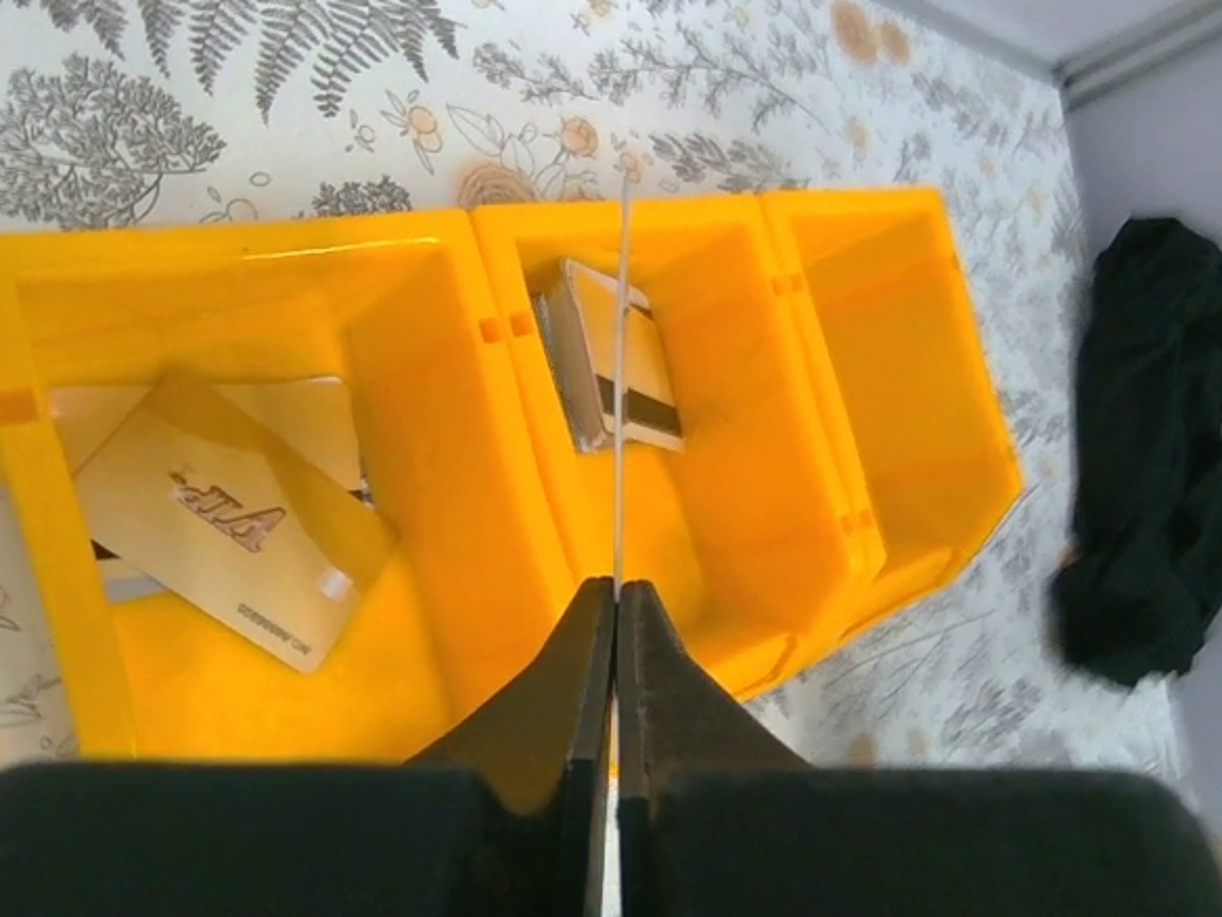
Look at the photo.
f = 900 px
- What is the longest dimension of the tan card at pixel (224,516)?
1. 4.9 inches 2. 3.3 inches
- 2.
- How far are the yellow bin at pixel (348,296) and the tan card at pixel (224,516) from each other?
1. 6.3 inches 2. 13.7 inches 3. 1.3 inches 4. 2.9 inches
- 4.
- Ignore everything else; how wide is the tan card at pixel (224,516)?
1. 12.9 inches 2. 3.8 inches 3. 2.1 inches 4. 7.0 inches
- 3.
